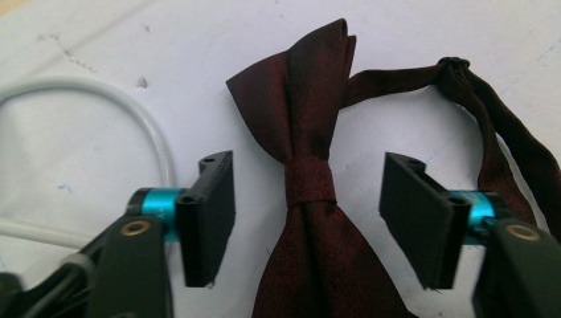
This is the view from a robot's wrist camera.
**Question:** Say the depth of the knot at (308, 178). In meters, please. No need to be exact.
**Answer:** ~0.08 m

